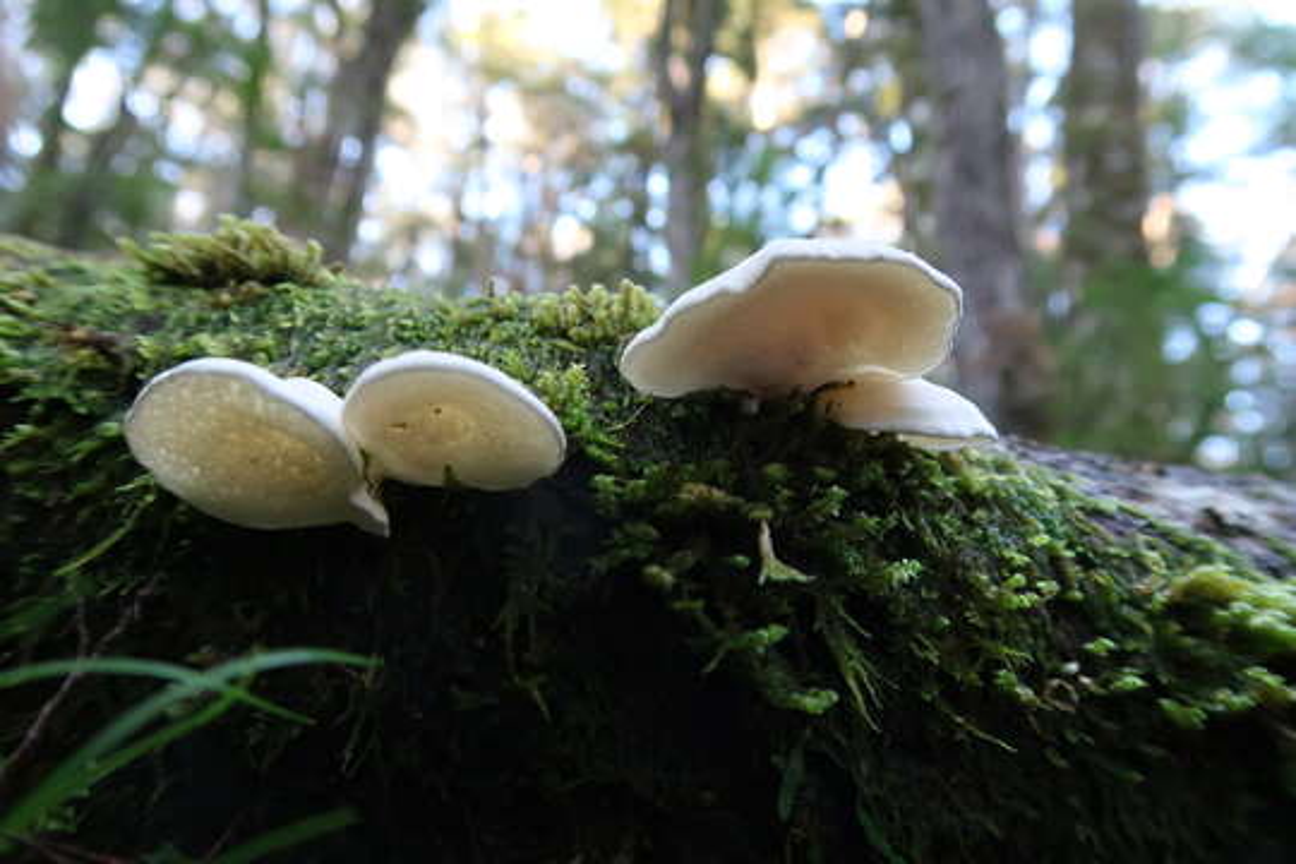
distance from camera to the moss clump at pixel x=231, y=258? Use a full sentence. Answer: Measured from the camera, the moss clump at pixel x=231, y=258 is 23.3 centimetres away.
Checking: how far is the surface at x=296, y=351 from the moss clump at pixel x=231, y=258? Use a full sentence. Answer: The distance from the surface at x=296, y=351 to the moss clump at pixel x=231, y=258 is 4.7 centimetres.
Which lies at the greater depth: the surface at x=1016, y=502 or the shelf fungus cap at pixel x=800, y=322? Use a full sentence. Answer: Of the surface at x=1016, y=502 and the shelf fungus cap at pixel x=800, y=322, the one farther from the camera is the surface at x=1016, y=502.
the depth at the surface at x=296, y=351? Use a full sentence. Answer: The surface at x=296, y=351 is at a depth of 20.9 centimetres.
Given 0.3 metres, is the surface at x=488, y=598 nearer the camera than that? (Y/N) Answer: Y
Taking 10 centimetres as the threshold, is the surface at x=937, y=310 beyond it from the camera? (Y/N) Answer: Y
